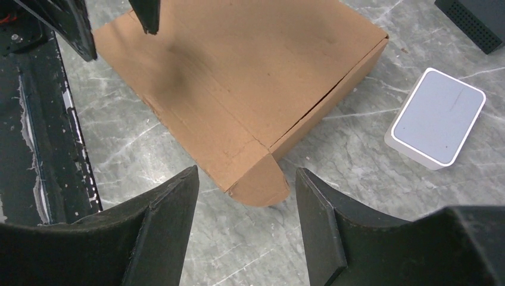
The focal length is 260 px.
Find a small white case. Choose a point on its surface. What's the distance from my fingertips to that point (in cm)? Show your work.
Where the fingertips would meet: pixel (247, 174), depth ≈ 14.9 cm
Small white case: pixel (426, 134), depth ≈ 27.9 cm
Forward = object depth - fingertip depth = 27.9 - 14.9 = 13.0 cm
Right of the fingertips ≈ 19.1 cm
Down from the fingertips ≈ -2.7 cm
Distance = √(forward² + right² + down²) = √(13.0² + 19.1² + (-2.7)²) = 23.3 cm
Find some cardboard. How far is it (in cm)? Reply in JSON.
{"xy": [248, 65], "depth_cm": 28.1}
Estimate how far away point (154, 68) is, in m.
0.288
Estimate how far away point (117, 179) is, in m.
0.323
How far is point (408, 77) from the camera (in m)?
0.325
